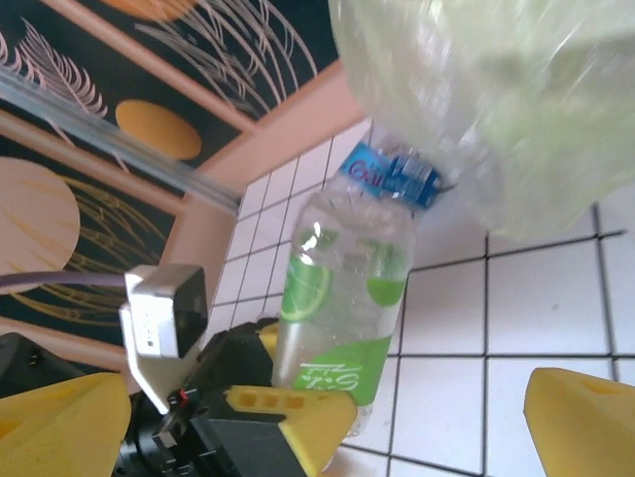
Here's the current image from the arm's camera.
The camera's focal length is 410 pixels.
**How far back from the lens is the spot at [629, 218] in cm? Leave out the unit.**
32.4

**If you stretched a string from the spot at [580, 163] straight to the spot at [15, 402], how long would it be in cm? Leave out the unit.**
14.6

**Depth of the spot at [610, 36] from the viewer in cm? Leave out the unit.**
9.3

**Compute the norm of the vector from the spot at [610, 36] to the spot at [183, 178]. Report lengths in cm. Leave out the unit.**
93.7

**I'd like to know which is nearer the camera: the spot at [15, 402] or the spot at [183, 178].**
spot at [15, 402]

